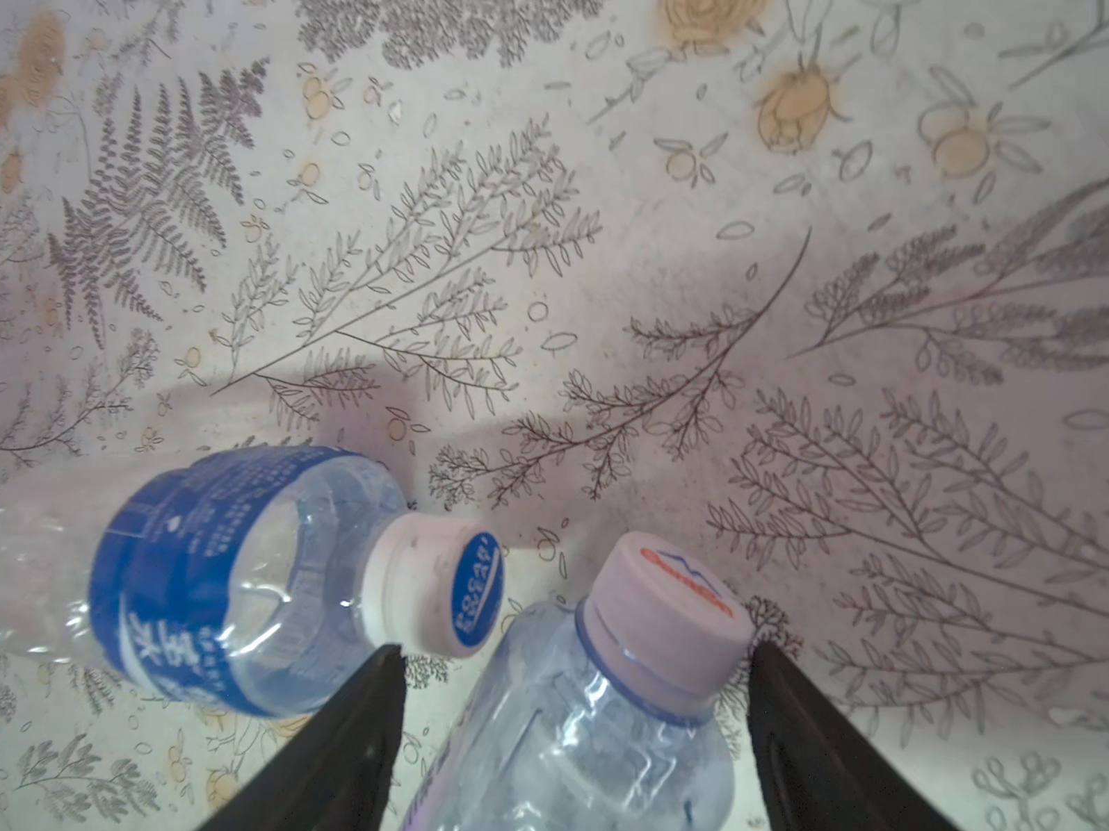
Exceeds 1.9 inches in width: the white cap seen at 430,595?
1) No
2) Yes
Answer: 1
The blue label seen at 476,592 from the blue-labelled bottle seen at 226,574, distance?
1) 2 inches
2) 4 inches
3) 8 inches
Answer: 1
